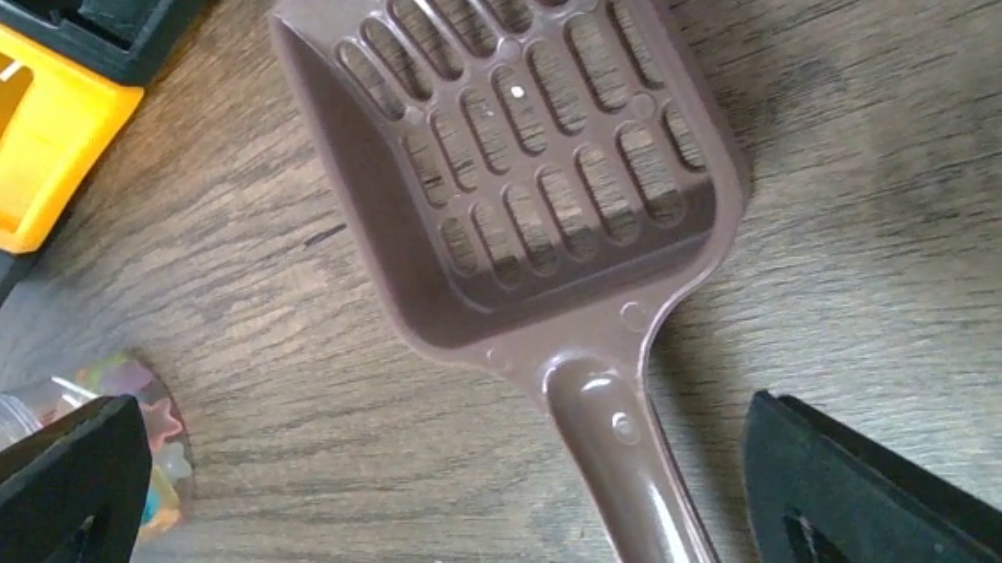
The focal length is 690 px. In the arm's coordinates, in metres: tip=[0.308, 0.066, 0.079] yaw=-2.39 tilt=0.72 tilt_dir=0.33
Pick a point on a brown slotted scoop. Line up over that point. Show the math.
Brown slotted scoop: pixel (524, 138)
Going straight down, the gripper lands at: (595, 341)
Offset right in the image ≈ -0.030 m
Offset up in the image ≈ 0.035 m
Image right, in the arm's axes = (cos(yaw), sin(yaw)) = (cos(-2.39), sin(-2.39)) = (-0.731, -0.683)
Image up, in the arm's axes = (-sin(yaw), cos(yaw)) = (0.683, -0.731)
Move = offset right × image right + offset up × image up = -0.030 × (-0.731, -0.683) + 0.035 × (0.683, -0.731) = (0.046, -0.005) m
Target = tip + move = (0.308, 0.066) + (0.046, -0.005) = (0.354, 0.061) m
Length of the move = √(0.046² + (-0.005)²) = 0.046 m
Lined up to begin with (within 0.02 m)? 0.046 ≥ 0.02, so no
